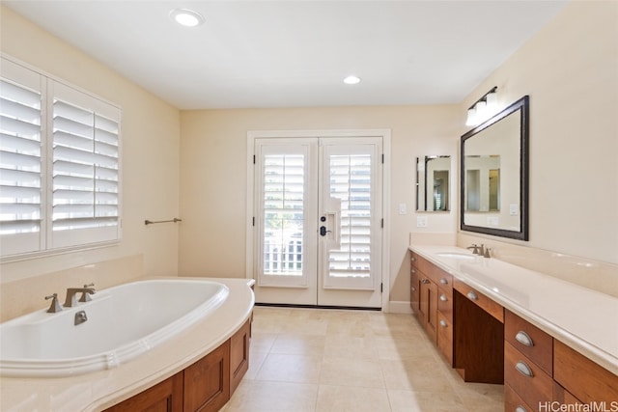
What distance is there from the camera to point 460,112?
10.8ft

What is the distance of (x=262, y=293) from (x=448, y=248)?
2.19 m

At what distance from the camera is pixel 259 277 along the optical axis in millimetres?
3516

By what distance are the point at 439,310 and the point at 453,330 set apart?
0.94 ft

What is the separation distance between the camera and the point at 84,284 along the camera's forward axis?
2186mm

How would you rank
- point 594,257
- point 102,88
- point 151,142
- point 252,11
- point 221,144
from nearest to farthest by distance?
point 594,257, point 252,11, point 102,88, point 151,142, point 221,144

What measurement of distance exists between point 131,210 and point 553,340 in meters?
3.12

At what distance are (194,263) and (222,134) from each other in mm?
1644

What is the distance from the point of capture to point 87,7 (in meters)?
1.73

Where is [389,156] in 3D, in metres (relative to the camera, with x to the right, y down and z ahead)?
(0.94, -0.57, 3.38)

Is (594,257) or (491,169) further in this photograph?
(491,169)

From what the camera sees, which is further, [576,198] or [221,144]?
[221,144]

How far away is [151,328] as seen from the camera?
233 centimetres

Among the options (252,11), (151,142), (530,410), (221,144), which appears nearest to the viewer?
(530,410)

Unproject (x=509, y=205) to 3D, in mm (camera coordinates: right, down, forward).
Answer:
(1535, -7, 2232)

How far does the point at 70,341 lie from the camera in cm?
179

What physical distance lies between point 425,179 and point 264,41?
2.26 m

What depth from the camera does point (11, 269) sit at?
173 centimetres

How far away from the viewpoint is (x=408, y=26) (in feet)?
6.25

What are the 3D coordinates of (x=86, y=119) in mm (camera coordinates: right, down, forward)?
(-1676, -654, 2193)

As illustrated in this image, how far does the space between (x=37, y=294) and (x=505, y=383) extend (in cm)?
278

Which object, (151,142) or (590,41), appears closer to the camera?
(590,41)

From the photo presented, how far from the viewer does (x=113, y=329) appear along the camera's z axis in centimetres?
212
